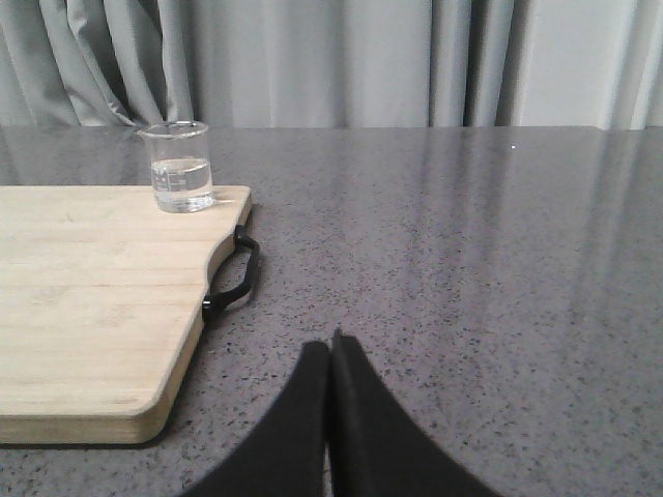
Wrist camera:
does the gripper's pointing line pass within 5 cm of the black handle at column 235, row 274
Yes or no?
Answer:
No.
Along the gripper's pointing direction, how far is the fingertip plane from the black handle at column 235, row 274?
Answer:
The black handle at column 235, row 274: 20.9 cm.
